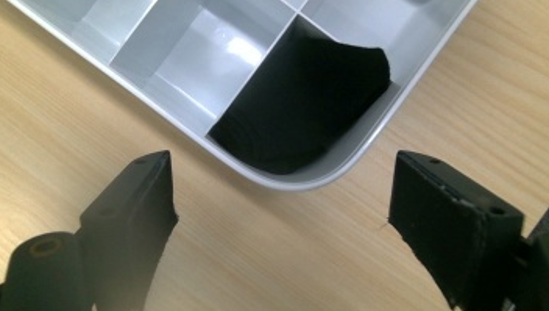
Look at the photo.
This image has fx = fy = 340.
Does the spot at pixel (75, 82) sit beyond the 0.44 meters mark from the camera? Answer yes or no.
no
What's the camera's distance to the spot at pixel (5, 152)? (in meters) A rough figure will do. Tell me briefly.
Its depth is about 0.22 meters.
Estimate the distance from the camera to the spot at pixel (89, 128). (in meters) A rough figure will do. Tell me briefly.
Close to 0.22 meters.
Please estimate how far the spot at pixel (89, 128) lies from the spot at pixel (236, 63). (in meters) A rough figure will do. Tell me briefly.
0.11 meters
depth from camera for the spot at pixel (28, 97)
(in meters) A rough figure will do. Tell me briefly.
0.22 meters from the camera.
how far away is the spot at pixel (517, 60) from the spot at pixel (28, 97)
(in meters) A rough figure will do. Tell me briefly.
About 0.33 meters, straight-line.
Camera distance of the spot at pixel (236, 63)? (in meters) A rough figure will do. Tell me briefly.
The depth is 0.22 meters.
